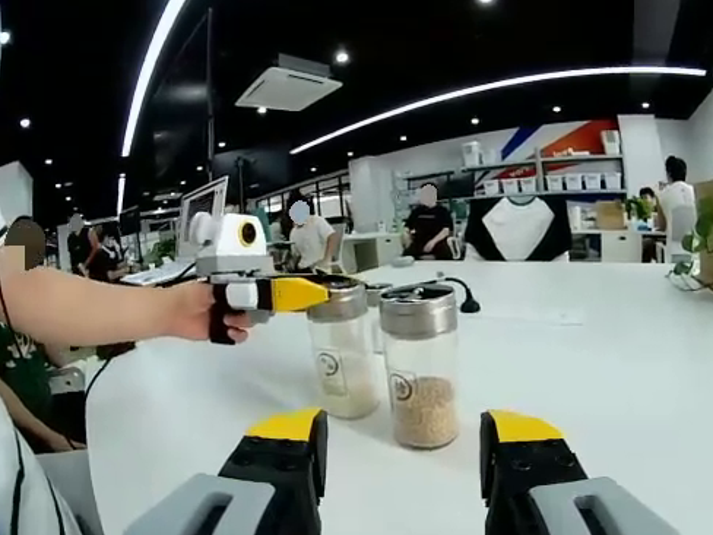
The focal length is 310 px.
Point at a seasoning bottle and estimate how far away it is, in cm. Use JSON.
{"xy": [417, 312], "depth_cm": 18.9}
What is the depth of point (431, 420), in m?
0.204
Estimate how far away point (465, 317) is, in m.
0.515
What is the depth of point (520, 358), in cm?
34.2
